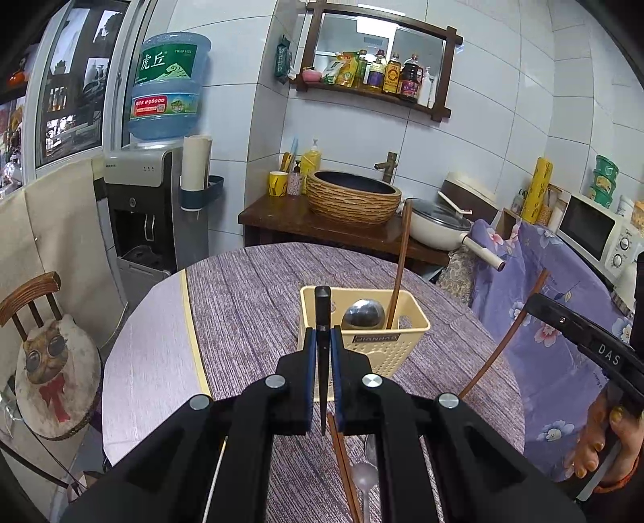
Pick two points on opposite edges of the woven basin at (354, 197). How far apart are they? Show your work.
True size ≈ 34.5 cm
Edge pixels: (305, 190), (396, 210)
Size in the image = √((396 − 305)² + (210 − 190)²) = 93 px
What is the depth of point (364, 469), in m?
0.230
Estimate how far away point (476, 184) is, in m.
0.915
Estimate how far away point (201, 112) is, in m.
0.699
